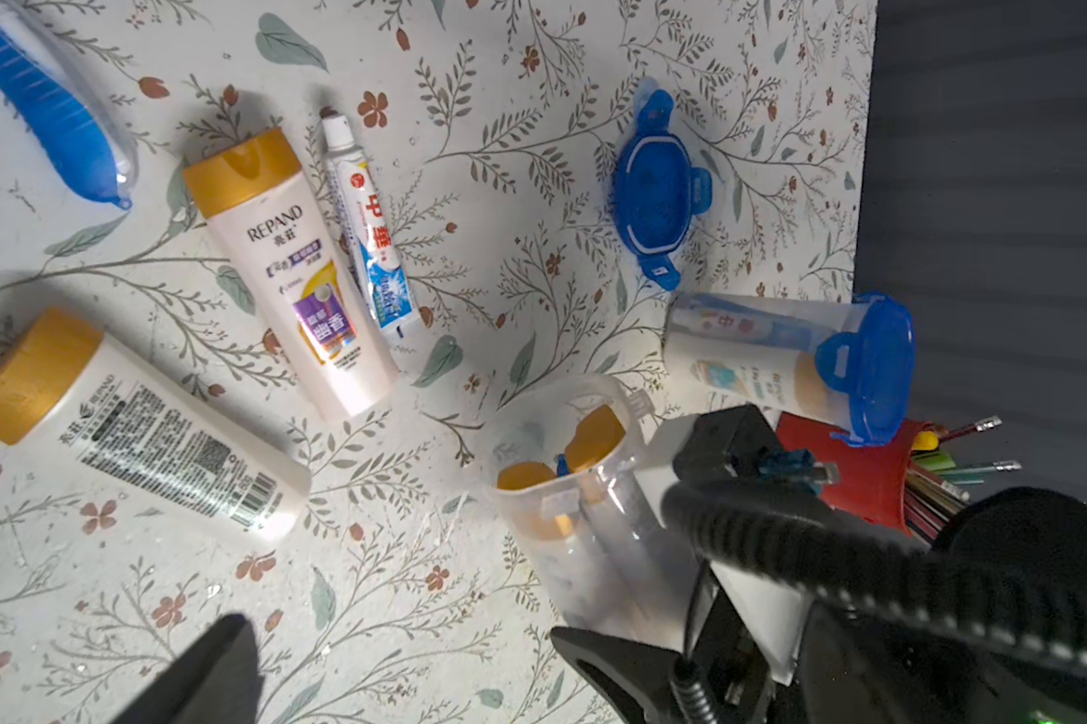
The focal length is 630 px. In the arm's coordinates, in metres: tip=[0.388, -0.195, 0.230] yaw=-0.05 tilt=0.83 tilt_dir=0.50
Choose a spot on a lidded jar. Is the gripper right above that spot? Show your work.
Lidded jar: at (781, 358)
Going straight down, the gripper lands at: (178, 408)
Offset right in the picture ≈ 0.330 m
Offset up in the picture ≈ -0.016 m (measured parallel to the ground, though from here the point appears above the landing spot)
Picture right, in the arm's axes = (cos(yaw), sin(yaw)) = (cos(-0.05), sin(-0.05)) = (0.999, -0.050)
Picture up, in the arm's axes = (-sin(yaw), cos(yaw)) = (0.050, 0.999)
Move = offset right × picture right + offset up × picture up = 0.330 × (0.999, -0.050) + (-0.016) × (0.050, 0.999) = (0.329, -0.032) m
Goal = tip + move = (0.388, -0.195) + (0.329, -0.032) = (0.717, -0.227) m
Distance to move = √(0.329² + (-0.032)²) = 0.331 m
Lined up (within 0.02 m)? 0.331 ≥ 0.02, so no
